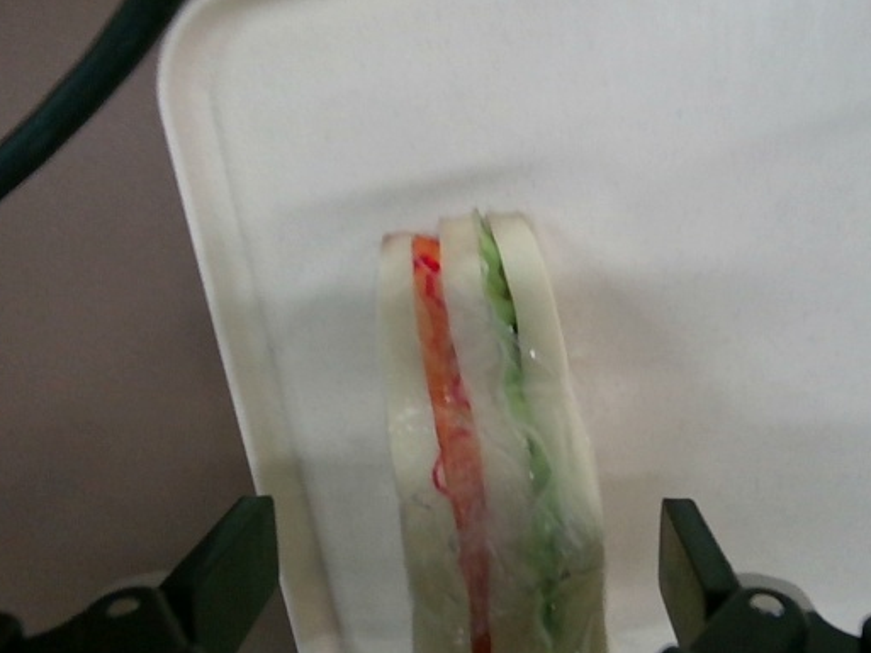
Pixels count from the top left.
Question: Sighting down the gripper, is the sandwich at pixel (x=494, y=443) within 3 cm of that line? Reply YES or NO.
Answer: YES

